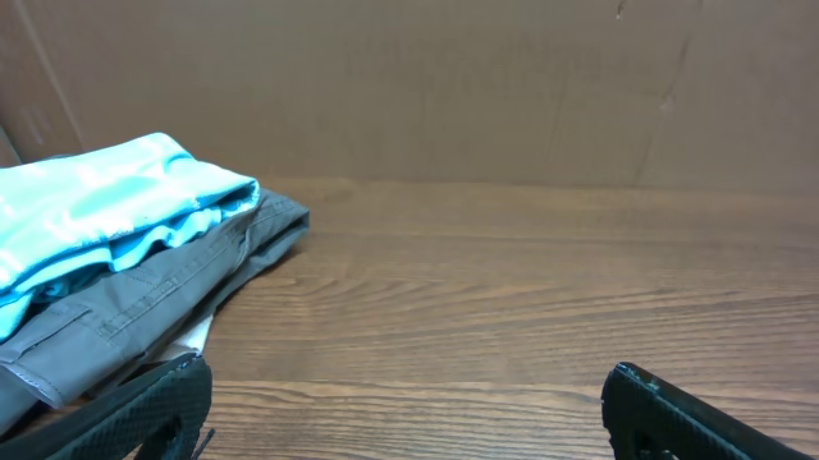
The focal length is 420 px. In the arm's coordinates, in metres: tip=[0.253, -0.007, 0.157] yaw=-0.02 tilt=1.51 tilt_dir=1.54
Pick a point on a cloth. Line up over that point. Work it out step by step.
Cloth: at (100, 331)
Going straight down, the gripper lands: below the image
Gap right in the image ~ -0.180 m
Gap up in the image ~ 0.119 m
Image right, in the arm's axes = (cos(yaw), sin(yaw)) = (cos(-0.02), sin(-0.02)) = (1.000, -0.020)
Image up, in the arm's axes = (-sin(yaw), cos(yaw)) = (0.020, 1.000)
Move = gap right * image right + gap up * image up = -0.180 * (1.000, -0.020) + 0.119 * (0.020, 1.000) = (-0.178, 0.123) m
Target = tip + move = (0.253, -0.007) + (-0.178, 0.123) = (0.075, 0.116) m
Length of the move = sqrt((-0.178)**2 + 0.123**2) = 0.216 m
Already lined up (within 0.02 m)? 0.216 >= 0.02, so no
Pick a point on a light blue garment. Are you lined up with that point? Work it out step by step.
Light blue garment: at (106, 202)
Going straight down, the gripper lands: below the image
Gap right in the image ~ -0.229 m
Gap up in the image ~ 0.220 m
Image right, in the arm's axes = (cos(yaw), sin(yaw)) = (cos(-0.02), sin(-0.02)) = (1.000, -0.020)
Image up, in the arm's axes = (-sin(yaw), cos(yaw)) = (0.020, 1.000)
Move = gap right * image right + gap up * image up = -0.229 * (1.000, -0.020) + 0.220 * (0.020, 1.000) = (-0.225, 0.225) m
Target = tip + move = (0.253, -0.007) + (-0.225, 0.225) = (0.028, 0.218) m
Length of the move = sqrt((-0.225)**2 + 0.225**2) = 0.318 m
Lined up (within 0.02 m)? 0.318 >= 0.02, so no
